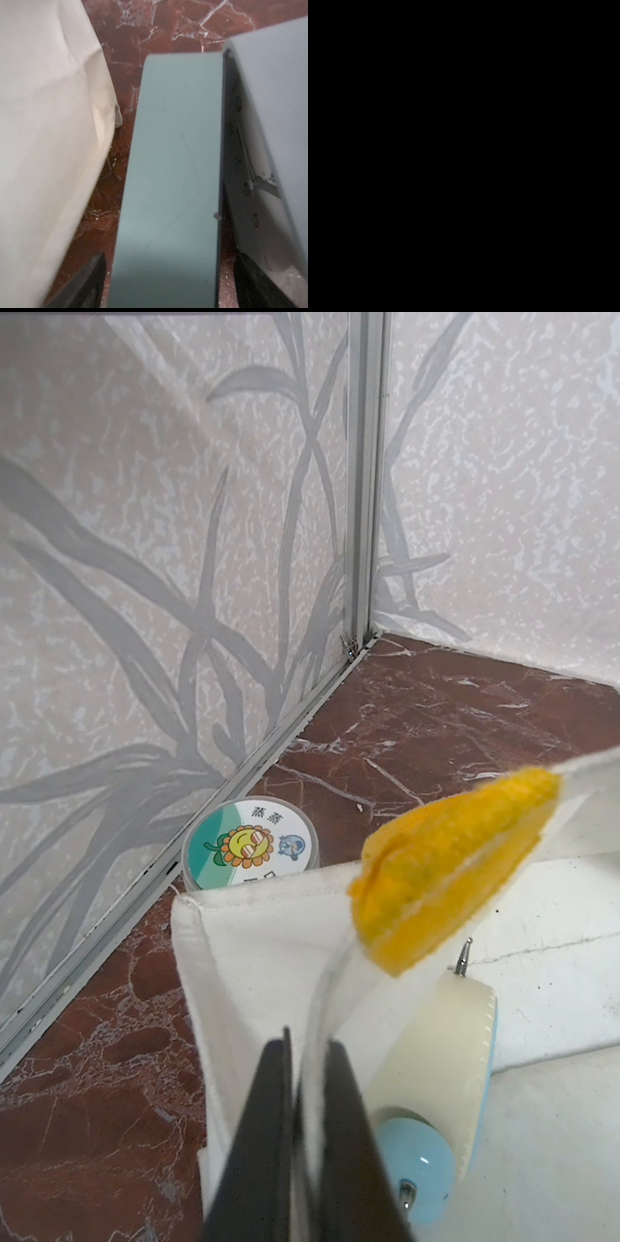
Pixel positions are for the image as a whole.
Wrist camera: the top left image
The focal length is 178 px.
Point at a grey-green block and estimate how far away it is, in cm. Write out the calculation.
Pixel: (173, 136)
Edge pixels: (125, 182), (219, 186)
Size in the image = √((219 − 125)² + (186 − 182)²) = 94 px
True size ≈ 4.1 cm
Distance from the camera = focal length × true size / size in the image = 178 × 4.1 / 94 = 7.8 cm
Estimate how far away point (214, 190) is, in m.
0.073
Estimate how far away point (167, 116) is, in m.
0.088
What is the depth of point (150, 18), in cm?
24.4
